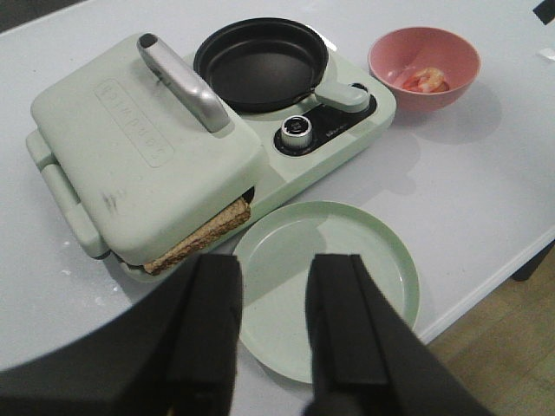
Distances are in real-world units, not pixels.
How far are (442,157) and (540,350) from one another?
0.924 m

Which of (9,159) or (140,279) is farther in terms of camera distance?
(9,159)

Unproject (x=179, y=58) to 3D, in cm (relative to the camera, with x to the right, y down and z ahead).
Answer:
(-9.4, -12.4, 40.5)

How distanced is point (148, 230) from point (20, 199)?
0.258 m

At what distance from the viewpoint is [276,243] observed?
0.453m

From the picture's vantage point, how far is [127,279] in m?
0.449

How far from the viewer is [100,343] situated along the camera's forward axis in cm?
7.3

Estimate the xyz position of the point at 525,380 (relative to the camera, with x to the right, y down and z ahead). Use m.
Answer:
(0.635, 0.490, 1.096)

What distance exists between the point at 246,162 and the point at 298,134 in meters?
0.084

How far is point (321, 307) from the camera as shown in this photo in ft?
0.316

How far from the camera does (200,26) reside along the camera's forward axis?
710 mm

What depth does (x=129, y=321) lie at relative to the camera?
8.1cm

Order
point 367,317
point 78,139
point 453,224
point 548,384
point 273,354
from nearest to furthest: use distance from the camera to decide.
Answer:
point 367,317 → point 273,354 → point 78,139 → point 453,224 → point 548,384

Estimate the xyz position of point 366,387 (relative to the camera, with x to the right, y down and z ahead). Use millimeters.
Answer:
(15, 34, 72)

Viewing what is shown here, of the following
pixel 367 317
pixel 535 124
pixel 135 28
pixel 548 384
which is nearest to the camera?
pixel 367 317

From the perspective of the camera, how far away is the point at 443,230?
0.458 m

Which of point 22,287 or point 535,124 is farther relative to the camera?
point 535,124

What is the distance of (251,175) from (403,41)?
32.7cm

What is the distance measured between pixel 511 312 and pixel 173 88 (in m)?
1.168

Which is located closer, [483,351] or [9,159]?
[9,159]

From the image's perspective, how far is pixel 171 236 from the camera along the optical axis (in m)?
0.373

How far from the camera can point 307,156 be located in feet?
1.481

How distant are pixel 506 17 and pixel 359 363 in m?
0.740
